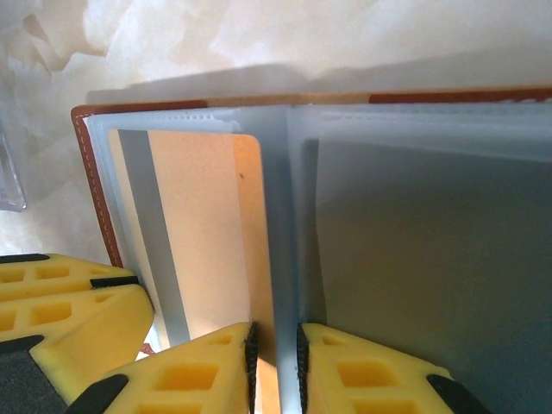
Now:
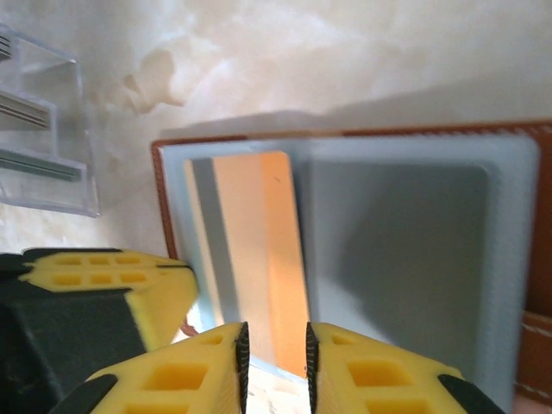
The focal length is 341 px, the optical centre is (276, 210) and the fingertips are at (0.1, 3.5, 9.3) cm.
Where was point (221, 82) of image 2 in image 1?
[152, 14]
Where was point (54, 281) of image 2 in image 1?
out of view
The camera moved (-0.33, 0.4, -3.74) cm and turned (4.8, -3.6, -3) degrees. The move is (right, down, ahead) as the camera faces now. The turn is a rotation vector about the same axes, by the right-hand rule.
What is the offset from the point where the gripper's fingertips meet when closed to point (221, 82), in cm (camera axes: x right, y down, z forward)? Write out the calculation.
Same point in image 1: (152, 14)
Lens distortion: small
Corrected for the turn = (152, 14) rotated by (-4.8, 3.6, 3) degrees = (189, 48)
Shift in y = 48 − 82 = -34 px
Pixels from centre = 48 − 210 = -162 px
Depth = (focal length × move down − pixels from centre × move ahead) ÷ shift = (341 × 0.4 − (-162) × (-3.74)) ÷ (-34) = (136.4 − 605.88) ÷ (-34) = -469.48 ÷ (-34) = 13.8 cm
Right of the camera = (x − centre x) × depth ÷ focal length = (221 − 276) × 13.8 ÷ 341 = -2.2 cm
Down from the camera = (y − centre y) × depth ÷ focal length = (82 − 210) × 13.8 ÷ 341 = -5.2 cm
Offset = (right, down, depth) − fingertips = (-2.2, -5.2, 13.8) − (0.1, 3.5, 9.3) = (-2.3, -8.7, 4.5) cm
If I closed now, would that point be between the fingertips? no
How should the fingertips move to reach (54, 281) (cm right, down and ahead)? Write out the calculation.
Same point in image 1: out of view, so can't triangulate
Estimated depth ≈ 12.8 cm
Right of the camera = (x − centre x) × depth ÷ focal length = (54 − 276) × 12.8 ÷ 341 = -8.3 cm
Down from the camera = (y − centre y) × depth ÷ focal length = (281 − 210) × 12.8 ÷ 341 = 2.7 cm
Offset = (right, down, depth) − fingertips = (-8.3, 2.7, 12.8) − (0.1, 3.5, 9.3) = (-8.4, -0.8, 3.5) cm
If I closed now, would that point be between the fingertips? no
